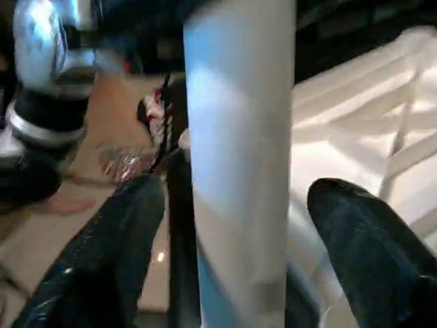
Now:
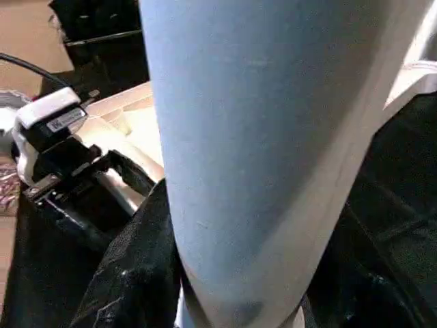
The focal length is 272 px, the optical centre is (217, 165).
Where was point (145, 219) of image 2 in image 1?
on the gripper
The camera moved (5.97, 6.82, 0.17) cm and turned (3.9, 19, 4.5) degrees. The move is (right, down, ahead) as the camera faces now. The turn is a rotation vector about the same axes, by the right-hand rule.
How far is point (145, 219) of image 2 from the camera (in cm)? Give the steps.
Same point in image 1: it moves with the camera, so can't triangulate
Depth by eye ≈ 7.6 cm
